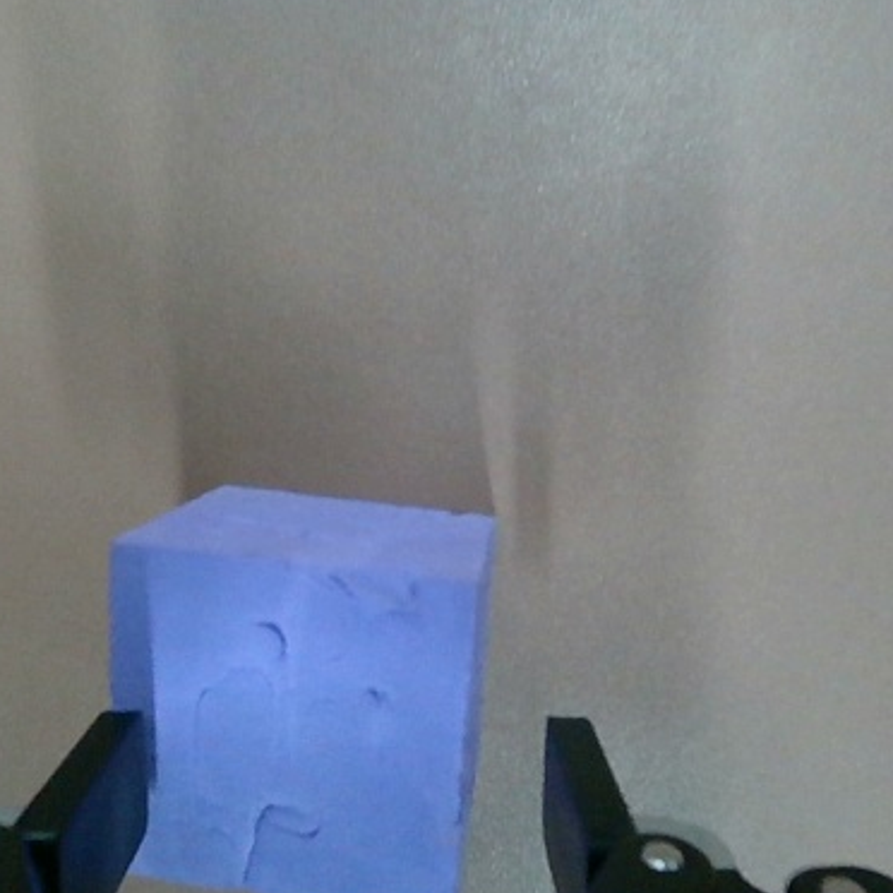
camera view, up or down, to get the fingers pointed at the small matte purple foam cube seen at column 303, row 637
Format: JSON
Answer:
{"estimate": "up"}
